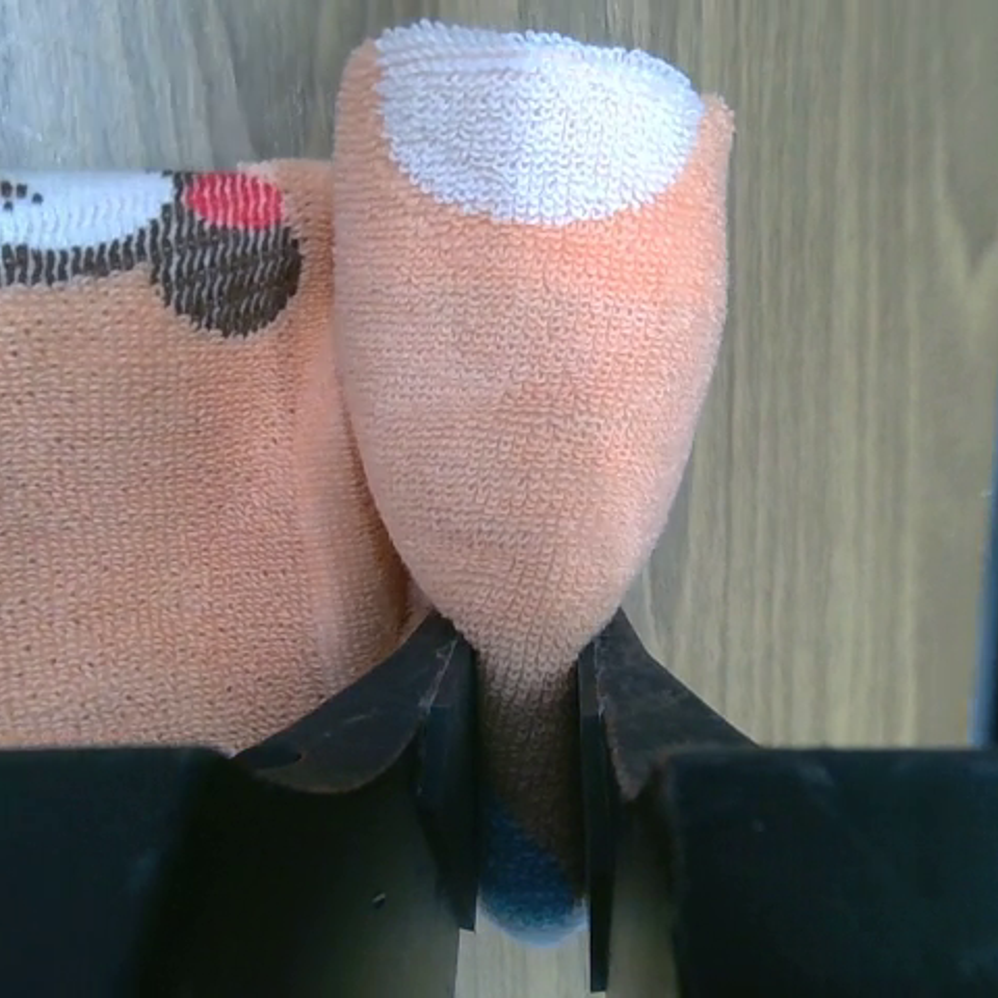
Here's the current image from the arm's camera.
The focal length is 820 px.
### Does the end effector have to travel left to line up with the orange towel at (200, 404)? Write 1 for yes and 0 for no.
1

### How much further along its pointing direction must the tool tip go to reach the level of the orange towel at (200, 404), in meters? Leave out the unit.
0.01

